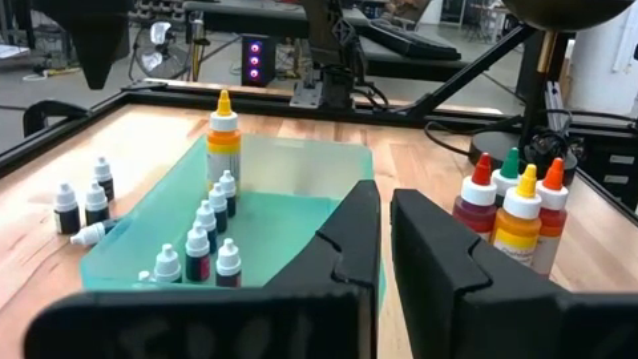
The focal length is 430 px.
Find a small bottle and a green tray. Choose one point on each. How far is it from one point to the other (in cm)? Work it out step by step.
Small bottle: pixel (475, 209), depth ≈ 36.4 cm
Green tray: pixel (301, 174), depth ≈ 58.9 cm
Offset in the image plane ≈ 17.3 cm
Depth offset = 58.9 - 36.4 = 22.5 cm
Straight-line distance = sqrt(offset in the image plane^2 + depth offset^2) = sqrt(17.3^2 + 22.5^2) = 28.4 cm
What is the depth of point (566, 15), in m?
0.665
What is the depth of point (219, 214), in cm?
47.5
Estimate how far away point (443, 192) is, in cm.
68.1
